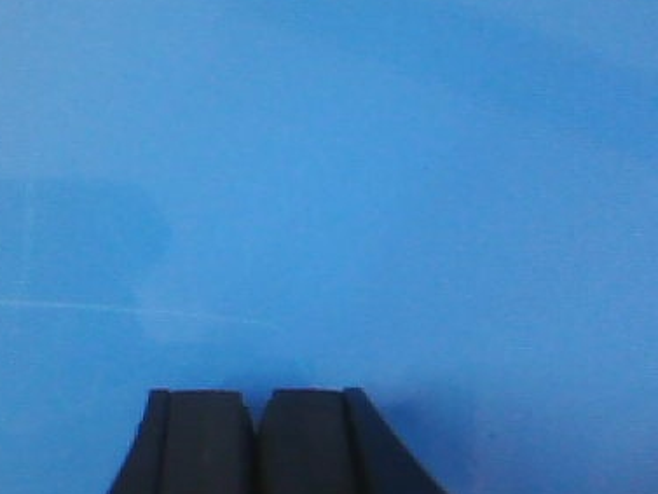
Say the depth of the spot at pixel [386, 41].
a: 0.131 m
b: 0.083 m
a
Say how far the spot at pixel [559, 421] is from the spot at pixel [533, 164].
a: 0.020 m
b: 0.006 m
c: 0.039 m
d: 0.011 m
c
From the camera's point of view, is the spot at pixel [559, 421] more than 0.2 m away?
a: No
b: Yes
a
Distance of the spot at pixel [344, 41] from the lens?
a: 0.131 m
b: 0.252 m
a
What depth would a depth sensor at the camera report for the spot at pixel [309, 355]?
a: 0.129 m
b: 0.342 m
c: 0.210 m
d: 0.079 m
a
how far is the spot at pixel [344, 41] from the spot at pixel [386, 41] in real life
0.006 m
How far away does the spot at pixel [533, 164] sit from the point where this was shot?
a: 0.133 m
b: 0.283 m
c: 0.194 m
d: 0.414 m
a
